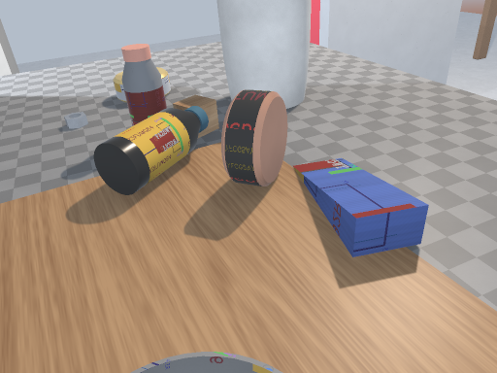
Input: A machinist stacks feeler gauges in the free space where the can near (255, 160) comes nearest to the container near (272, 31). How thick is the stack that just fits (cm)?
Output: 13.7
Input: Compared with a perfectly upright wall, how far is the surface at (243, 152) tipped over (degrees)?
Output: 8
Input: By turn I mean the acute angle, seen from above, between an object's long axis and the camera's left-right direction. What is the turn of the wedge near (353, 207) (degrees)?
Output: 78
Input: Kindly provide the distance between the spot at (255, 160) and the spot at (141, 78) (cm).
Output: 19.0
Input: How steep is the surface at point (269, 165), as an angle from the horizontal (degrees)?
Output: 90
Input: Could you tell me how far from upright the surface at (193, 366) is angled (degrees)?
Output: 17
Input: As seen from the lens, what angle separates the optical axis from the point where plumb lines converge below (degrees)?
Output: 59
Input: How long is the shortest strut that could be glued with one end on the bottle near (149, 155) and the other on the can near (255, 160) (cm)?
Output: 6.1
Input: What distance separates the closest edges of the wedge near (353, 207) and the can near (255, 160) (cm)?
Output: 1.4
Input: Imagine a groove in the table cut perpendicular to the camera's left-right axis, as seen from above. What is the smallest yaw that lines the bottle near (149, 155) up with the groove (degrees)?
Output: 30
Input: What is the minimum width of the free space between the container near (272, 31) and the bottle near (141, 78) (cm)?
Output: 10.8
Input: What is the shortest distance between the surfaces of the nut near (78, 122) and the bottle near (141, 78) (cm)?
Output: 9.9
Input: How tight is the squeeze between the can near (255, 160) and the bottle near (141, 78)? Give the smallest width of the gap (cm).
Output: 12.4
